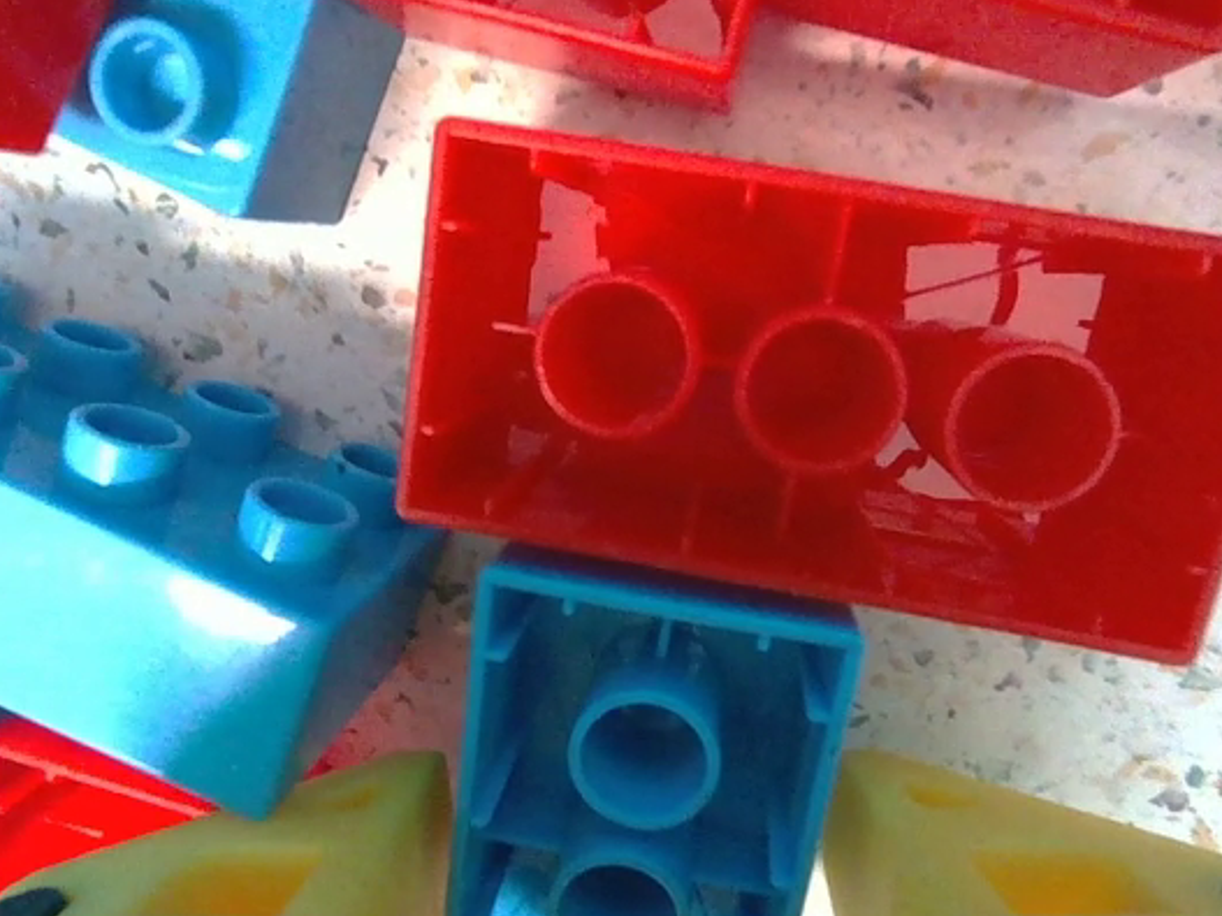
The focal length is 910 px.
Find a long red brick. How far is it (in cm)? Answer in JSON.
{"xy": [840, 393], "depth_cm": 7.9}
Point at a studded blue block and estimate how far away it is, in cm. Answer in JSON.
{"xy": [133, 566], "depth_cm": 6.9}
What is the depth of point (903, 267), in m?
0.086
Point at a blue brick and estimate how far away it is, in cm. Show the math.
Position in the image: (643, 787)
Edges: (462, 775), (824, 810)
Span in the image = √((824 − 462)² + (810 − 775)²) = 364 px
True span ≈ 3.1 cm
Depth = focal length × true span / span in the image = 910 × 3.1 / 364 = 7.8 cm
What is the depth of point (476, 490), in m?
0.078
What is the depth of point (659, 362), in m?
0.086
